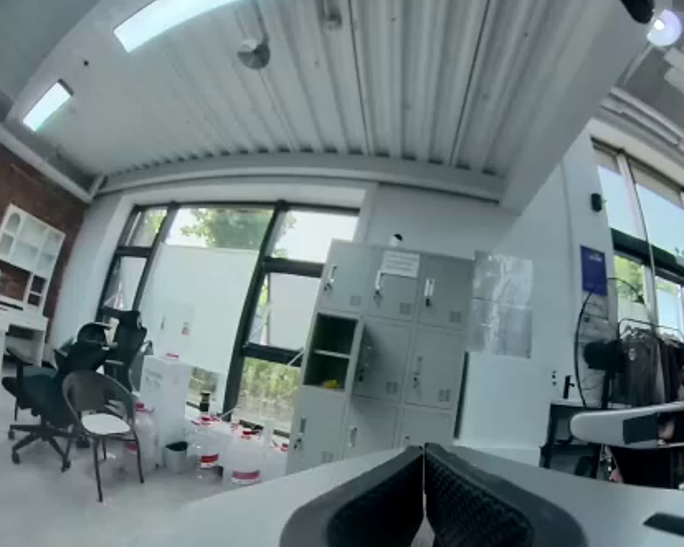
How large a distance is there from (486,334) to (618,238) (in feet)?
7.860

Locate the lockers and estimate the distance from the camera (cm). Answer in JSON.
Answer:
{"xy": [407, 352], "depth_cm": 125.6}

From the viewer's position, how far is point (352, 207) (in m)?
2.534

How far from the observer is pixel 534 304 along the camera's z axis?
156.2 centimetres

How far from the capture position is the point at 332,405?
1.249m

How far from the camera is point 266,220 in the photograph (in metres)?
2.783

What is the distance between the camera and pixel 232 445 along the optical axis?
4.909 feet

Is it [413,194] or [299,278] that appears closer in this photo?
[413,194]

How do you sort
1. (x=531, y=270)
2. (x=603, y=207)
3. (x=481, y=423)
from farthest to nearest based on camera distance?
1. (x=603, y=207)
2. (x=531, y=270)
3. (x=481, y=423)

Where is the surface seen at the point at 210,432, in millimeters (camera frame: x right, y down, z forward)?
(-1039, 1099, 1611)

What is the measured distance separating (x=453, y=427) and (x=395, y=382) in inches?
15.75

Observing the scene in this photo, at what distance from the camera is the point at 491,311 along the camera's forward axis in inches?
50.80

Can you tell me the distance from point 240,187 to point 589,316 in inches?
136.73

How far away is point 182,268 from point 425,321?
277.4 centimetres

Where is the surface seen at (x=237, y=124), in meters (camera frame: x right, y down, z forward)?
(-0.992, -1.351, 2.222)

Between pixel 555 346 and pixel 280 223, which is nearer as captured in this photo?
pixel 555 346

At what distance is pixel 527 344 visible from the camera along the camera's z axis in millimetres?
1170

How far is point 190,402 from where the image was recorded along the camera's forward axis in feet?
7.463
